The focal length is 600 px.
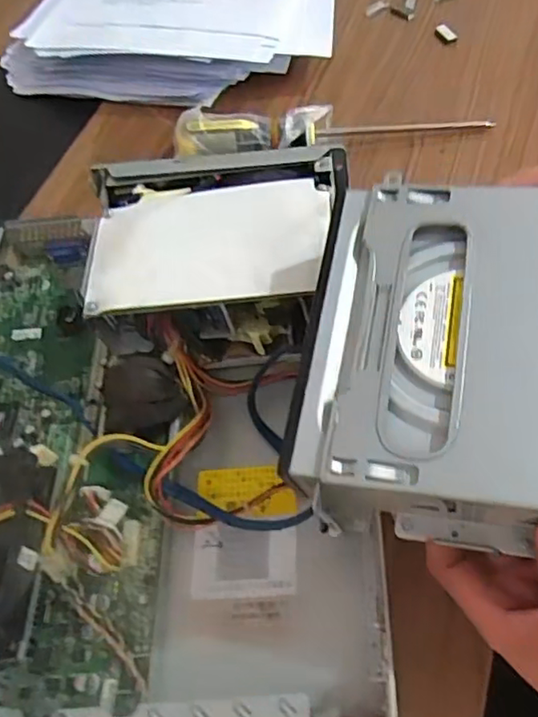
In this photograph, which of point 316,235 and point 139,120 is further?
point 139,120

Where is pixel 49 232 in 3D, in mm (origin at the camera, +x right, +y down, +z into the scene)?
(-154, -91, 454)

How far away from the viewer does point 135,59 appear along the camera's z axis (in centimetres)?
51.8

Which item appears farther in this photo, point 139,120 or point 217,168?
point 139,120

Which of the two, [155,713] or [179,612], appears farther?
[179,612]

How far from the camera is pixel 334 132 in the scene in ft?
1.574

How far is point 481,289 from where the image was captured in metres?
0.251

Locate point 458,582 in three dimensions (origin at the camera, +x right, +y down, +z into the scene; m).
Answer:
(0.087, 0.102, 0.266)

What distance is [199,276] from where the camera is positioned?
13.59 inches

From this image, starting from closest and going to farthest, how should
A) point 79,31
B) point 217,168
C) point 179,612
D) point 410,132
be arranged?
point 179,612 < point 217,168 < point 410,132 < point 79,31

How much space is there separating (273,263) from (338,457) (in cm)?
14.4

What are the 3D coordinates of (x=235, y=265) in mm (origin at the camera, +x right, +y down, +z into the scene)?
(-17, -53, 345)

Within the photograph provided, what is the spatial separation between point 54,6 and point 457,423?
56.0 centimetres

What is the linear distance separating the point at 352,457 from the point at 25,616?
0.177 metres

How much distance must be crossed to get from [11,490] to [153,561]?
0.085m

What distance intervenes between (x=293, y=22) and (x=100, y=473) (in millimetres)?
403

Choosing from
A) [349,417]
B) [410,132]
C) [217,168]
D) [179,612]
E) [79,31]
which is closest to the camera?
[349,417]

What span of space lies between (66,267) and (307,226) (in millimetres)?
205

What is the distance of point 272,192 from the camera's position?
1.198 ft

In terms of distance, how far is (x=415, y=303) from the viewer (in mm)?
259

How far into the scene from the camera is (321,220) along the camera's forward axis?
0.350 meters

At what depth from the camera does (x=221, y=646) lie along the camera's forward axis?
32.1 centimetres

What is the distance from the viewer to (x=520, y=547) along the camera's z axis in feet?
0.791
